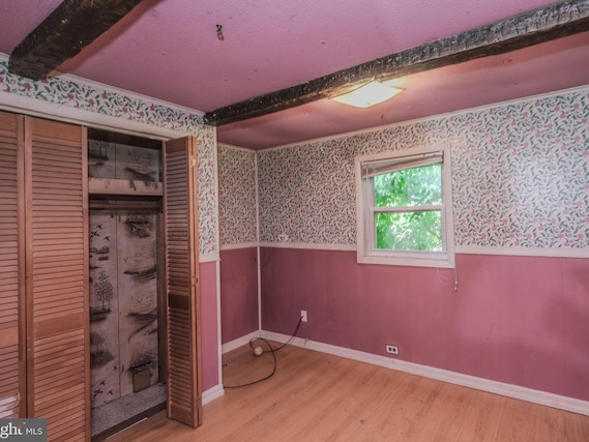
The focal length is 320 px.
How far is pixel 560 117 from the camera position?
2253 millimetres

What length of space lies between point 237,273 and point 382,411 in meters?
2.08

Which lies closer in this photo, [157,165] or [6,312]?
[6,312]

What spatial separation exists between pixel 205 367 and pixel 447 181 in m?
2.53

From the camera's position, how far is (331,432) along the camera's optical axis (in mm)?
2158

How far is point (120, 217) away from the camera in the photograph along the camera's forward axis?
103 inches

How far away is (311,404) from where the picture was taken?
2497mm

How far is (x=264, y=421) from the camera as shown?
7.56 feet

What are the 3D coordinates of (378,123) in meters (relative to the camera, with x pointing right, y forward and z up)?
(0.78, 2.97, 0.90)

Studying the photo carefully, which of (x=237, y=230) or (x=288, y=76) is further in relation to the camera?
(x=237, y=230)

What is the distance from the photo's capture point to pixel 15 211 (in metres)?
1.74

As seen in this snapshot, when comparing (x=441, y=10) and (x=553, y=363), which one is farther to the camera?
(x=553, y=363)

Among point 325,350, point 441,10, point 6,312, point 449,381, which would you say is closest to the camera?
point 441,10

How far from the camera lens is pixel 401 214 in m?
3.05

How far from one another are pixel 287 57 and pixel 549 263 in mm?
2310

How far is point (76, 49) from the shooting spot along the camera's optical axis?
1469 millimetres

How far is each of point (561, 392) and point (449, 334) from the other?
2.62 feet

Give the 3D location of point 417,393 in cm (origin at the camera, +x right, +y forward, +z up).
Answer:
(99, 256, -139)

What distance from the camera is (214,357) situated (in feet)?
8.89

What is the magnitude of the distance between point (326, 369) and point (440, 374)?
39.9 inches

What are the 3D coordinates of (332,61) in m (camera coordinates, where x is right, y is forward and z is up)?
(0.21, 1.77, 0.88)

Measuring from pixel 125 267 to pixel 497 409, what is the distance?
3.02 m

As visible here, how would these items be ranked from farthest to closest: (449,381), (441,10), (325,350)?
(325,350) > (449,381) > (441,10)
